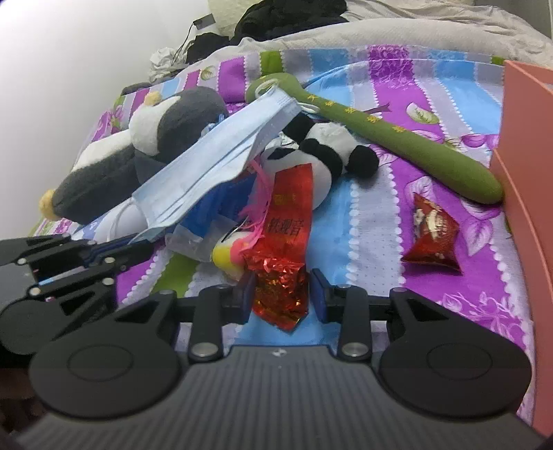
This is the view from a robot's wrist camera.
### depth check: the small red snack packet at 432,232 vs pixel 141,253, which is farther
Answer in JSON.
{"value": "pixel 141,253"}

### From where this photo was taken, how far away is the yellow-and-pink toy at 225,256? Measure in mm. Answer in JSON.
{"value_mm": 187}

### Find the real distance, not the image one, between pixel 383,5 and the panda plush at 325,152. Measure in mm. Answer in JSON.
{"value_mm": 805}

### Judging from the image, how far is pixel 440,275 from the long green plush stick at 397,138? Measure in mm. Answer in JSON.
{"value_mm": 144}

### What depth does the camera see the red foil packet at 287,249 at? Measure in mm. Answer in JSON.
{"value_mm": 161}

